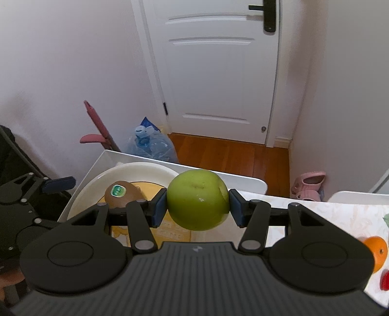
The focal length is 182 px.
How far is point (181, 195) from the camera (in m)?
0.116
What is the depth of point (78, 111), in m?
0.666
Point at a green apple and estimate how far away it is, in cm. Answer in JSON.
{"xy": [197, 199], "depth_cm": 11.2}
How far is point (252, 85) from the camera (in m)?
1.001
